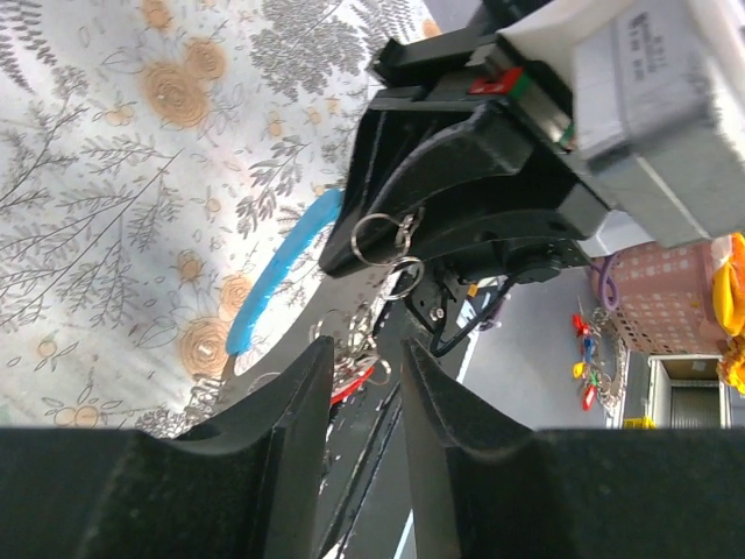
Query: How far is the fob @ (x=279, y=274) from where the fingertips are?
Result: Roughly 13.2 cm.
